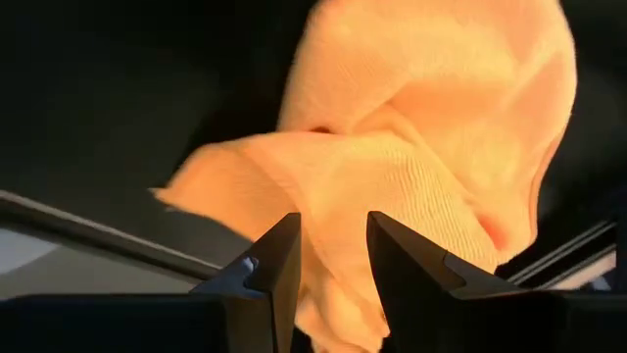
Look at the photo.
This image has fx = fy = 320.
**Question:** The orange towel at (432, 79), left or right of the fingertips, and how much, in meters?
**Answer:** Best guess: 0.039 m to the right.

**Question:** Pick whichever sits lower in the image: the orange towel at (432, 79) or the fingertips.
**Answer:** In the image, the fingertips appear lower than the orange towel at (432, 79).

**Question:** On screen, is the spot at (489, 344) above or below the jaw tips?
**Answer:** The spot at (489, 344) appears below the jaw tips in the picture.

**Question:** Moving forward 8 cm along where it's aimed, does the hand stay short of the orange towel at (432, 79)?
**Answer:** no

